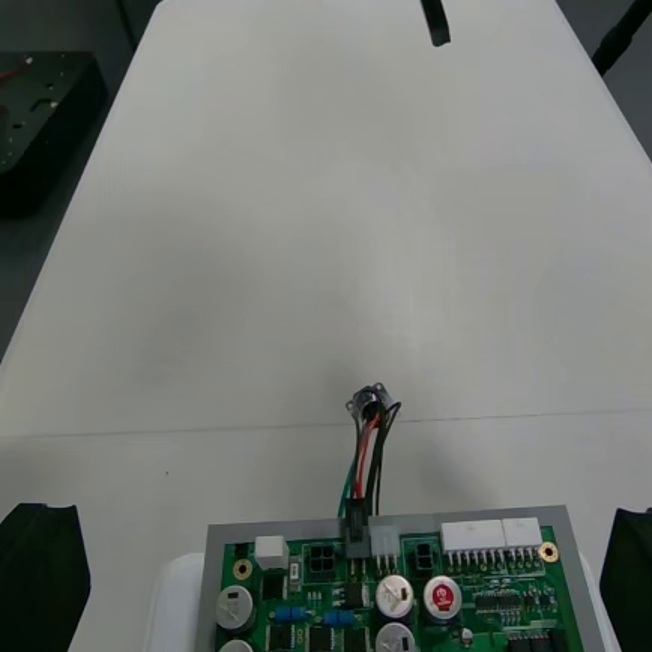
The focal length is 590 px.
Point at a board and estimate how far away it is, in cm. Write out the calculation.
Location: (514, 633)
Edge pixels: (250, 621), (576, 621)
Apparent size = 576 - 250 = 326 px
Physical size ≈ 15.6 cm
Distance = focal length · physical size / apparent size = 590 · 15.6 / 326 = 28.2 cm
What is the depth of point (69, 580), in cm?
8.6
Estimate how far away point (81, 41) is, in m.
2.47
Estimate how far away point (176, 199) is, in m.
0.73
